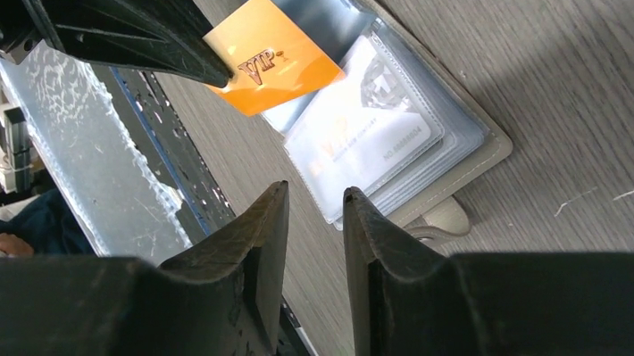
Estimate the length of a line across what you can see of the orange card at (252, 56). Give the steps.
Physical span: about 5.1 cm
Opposite edges: (219, 23), (294, 98)
Span in pixels = sqrt((294 - 219)^2 + (98 - 23)^2) = 106 px
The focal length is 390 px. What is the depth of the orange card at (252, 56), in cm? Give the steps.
Distance from the camera = focal length * physical span / span in pixels = 390 * 5.1 / 106 = 18.8 cm
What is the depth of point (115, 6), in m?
0.173
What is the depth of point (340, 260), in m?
0.258
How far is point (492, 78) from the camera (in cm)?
15.1
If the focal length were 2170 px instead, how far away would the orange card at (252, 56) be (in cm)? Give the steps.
Distance from the camera = focal length * physical span / span in pixels = 2170 * 5.1 / 106 = 104.4 cm
